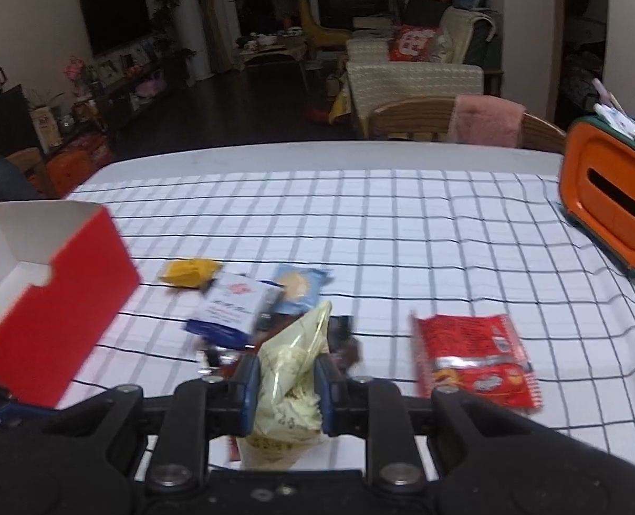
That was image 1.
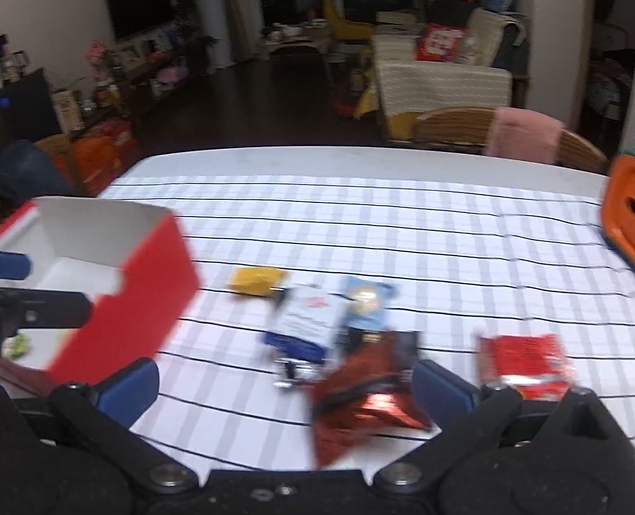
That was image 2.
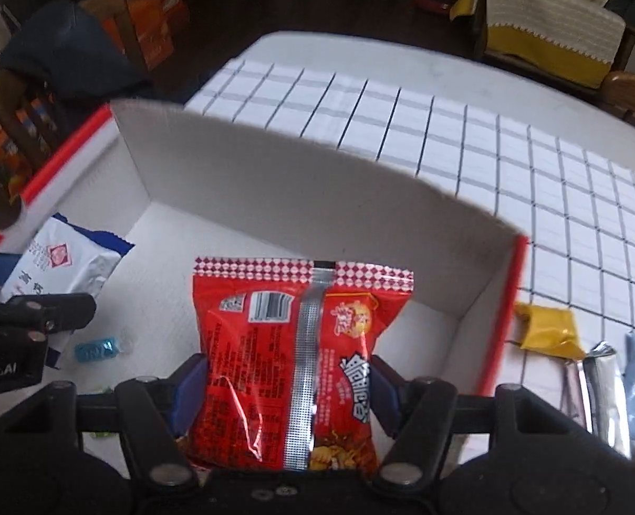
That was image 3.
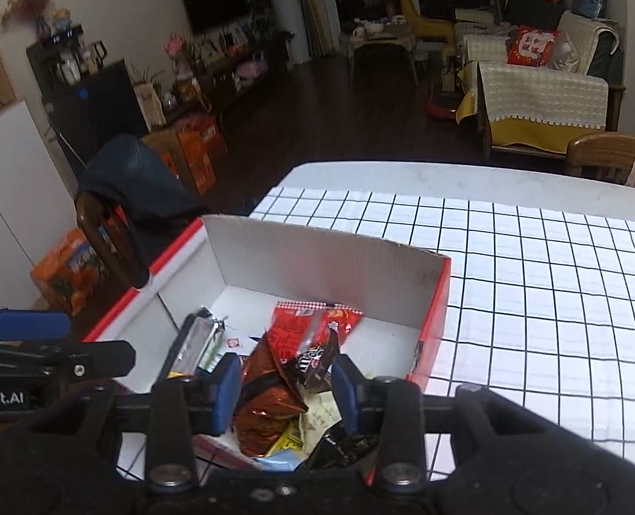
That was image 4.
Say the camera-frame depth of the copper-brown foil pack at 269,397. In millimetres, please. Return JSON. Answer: {"estimate_mm": 291}
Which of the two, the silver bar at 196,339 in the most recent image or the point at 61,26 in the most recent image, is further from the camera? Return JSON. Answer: {"estimate": "point at 61,26 in the most recent image"}
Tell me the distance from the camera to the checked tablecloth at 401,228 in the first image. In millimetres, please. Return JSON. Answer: {"estimate_mm": 464}
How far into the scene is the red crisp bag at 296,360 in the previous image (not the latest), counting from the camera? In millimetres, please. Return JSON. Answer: {"estimate_mm": 140}
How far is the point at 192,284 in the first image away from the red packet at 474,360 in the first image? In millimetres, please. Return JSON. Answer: {"estimate_mm": 288}
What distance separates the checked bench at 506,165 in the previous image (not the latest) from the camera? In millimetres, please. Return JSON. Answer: {"estimate_mm": 348}
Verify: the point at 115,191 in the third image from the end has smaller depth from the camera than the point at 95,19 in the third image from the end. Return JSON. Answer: {"estimate": true}
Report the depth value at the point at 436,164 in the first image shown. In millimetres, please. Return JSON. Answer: {"estimate_mm": 580}
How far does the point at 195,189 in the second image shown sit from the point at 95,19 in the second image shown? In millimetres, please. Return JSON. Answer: {"estimate_mm": 3125}
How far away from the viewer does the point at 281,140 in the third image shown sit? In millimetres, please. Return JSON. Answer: {"estimate_mm": 210}
